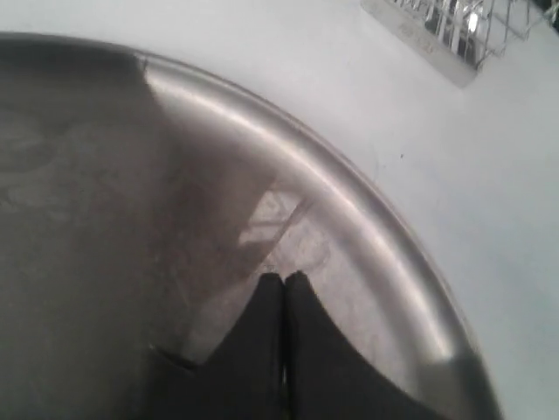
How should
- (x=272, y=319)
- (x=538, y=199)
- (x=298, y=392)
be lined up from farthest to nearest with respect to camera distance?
(x=538, y=199) → (x=272, y=319) → (x=298, y=392)

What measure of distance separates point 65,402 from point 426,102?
244 millimetres

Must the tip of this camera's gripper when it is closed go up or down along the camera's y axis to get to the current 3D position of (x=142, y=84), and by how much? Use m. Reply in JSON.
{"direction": "up", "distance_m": 0.072}

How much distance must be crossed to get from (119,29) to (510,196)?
0.770 feet

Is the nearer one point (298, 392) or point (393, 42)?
point (298, 392)

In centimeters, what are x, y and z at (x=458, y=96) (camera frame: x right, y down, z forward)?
(12.3, -6.4, 29.6)

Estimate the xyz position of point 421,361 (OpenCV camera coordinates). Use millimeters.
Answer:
(55, 65, 165)

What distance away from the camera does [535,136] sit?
322mm

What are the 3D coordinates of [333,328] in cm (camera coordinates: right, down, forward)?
(1.1, 2.8, 8.7)

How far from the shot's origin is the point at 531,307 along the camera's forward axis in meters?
0.22

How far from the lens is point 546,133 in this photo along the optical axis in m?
0.33

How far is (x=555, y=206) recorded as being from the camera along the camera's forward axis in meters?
0.28

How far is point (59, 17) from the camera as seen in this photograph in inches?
6.78

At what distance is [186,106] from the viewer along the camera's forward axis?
0.559ft

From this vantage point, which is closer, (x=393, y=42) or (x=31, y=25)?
(x=31, y=25)

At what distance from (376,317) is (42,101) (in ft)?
0.47

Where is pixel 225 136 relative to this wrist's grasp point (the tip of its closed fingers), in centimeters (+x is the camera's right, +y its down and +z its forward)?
(-2.3, -5.4, 5.5)

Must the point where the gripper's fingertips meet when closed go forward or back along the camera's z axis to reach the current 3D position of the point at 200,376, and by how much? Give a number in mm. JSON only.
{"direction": "back", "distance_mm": 49}

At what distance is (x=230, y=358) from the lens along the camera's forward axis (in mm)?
76

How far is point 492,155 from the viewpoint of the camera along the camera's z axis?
0.911 ft

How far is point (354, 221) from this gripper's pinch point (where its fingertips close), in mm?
71

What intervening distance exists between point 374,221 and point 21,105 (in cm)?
13.8

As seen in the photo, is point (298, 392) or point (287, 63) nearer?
point (298, 392)

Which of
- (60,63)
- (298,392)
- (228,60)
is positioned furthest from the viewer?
(228,60)

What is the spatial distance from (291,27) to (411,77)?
89 millimetres

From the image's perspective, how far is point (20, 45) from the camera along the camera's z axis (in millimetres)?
143

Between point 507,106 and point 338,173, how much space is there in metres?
0.21
